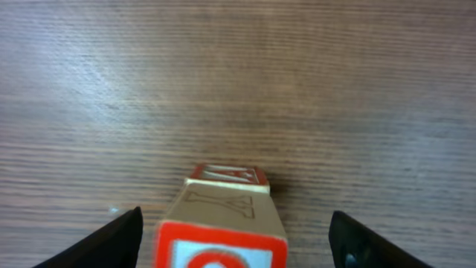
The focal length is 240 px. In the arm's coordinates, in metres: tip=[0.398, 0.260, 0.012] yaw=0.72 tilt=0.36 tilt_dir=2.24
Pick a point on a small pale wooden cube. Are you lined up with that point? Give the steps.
Small pale wooden cube: pixel (242, 178)
Going straight down, the gripper lands at: (234, 202)
Offset right in the picture ≈ 0.002 m
Offset up in the picture ≈ 0.019 m
Picture right, in the arm's axes = (cos(yaw), sin(yaw)) = (cos(0.72), sin(0.72)) = (0.752, 0.659)
Picture up, in the arm's axes = (-sin(yaw), cos(yaw)) = (-0.659, 0.752)
Move = offset right × picture right + offset up × picture up = 0.002 × (0.752, 0.659) + 0.019 × (-0.659, 0.752) = (-0.011, 0.016) m
New position = tip + move = (0.398, 0.260) + (-0.011, 0.016) = (0.387, 0.276) m
Distance to move = √((-0.011)² + 0.016²) = 0.019 m
Lined up (within 0.02 m)? 0.019 < 0.02, so yes
